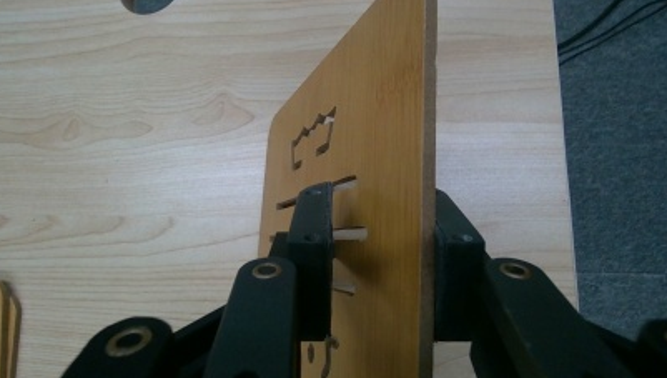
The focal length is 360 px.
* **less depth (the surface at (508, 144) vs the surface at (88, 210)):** the surface at (508, 144)
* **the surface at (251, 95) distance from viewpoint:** 21.8 cm
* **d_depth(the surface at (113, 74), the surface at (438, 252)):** 16.9 cm
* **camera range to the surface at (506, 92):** 19.1 cm
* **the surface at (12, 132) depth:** 24.5 cm
